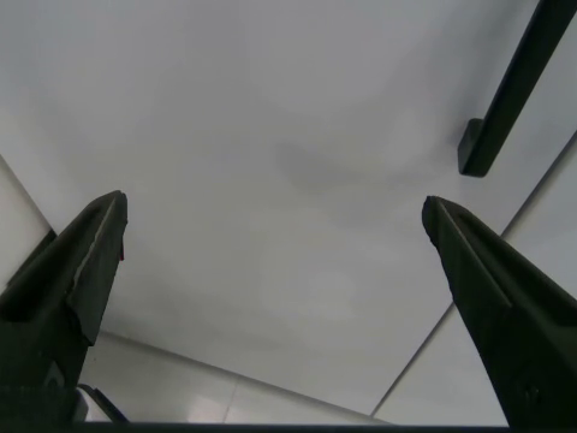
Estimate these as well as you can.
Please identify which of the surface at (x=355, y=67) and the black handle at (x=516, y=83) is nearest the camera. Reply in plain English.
Of the surface at (x=355, y=67) and the black handle at (x=516, y=83), the shallower in depth is the black handle at (x=516, y=83).
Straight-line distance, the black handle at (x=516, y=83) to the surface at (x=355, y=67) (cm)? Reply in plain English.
The actual distance between the black handle at (x=516, y=83) and the surface at (x=355, y=67) is close to 7.1 cm.
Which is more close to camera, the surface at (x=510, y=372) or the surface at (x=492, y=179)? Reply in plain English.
Looking at the surface at (x=510, y=372) and the surface at (x=492, y=179), what sits nearer the lens is the surface at (x=510, y=372).
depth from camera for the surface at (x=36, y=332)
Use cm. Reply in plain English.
Relative to the camera, the surface at (x=36, y=332) sits at a depth of 6.8 cm.
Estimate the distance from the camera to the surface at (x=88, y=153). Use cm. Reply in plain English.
The z-distance from the camera to the surface at (x=88, y=153) is 30.7 cm.
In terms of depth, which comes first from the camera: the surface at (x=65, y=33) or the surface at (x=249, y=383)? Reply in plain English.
In the depth comparison of the surface at (x=65, y=33) and the surface at (x=249, y=383), the closer one is the surface at (x=65, y=33).
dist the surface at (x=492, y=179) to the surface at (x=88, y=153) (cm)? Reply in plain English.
From the surface at (x=492, y=179) to the surface at (x=88, y=153) it is 28.9 cm.
